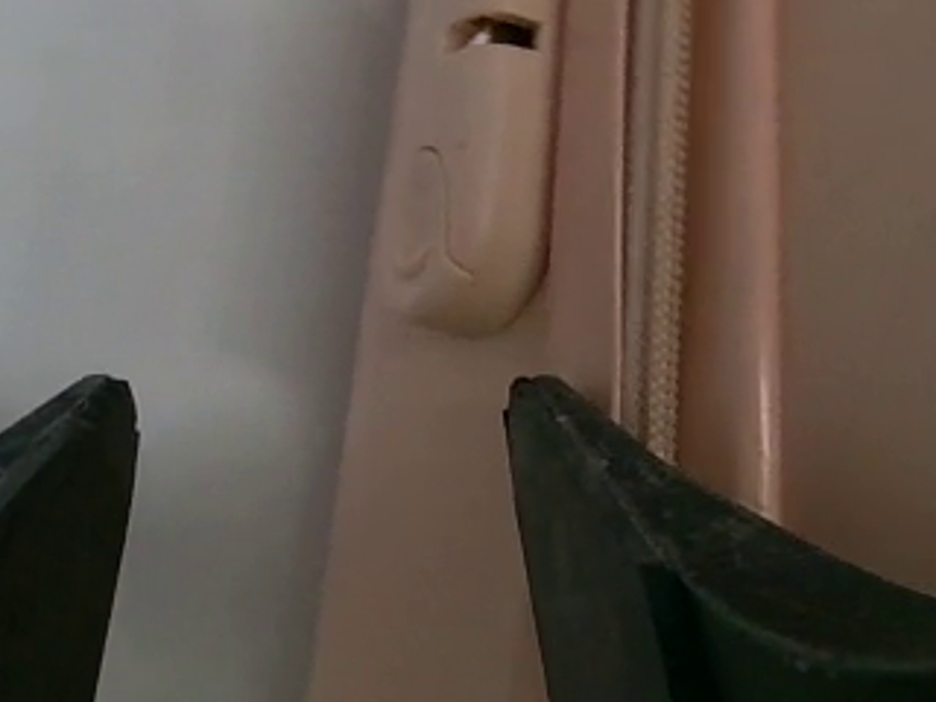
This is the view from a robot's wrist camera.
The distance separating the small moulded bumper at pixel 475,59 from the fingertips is 0.054 metres.
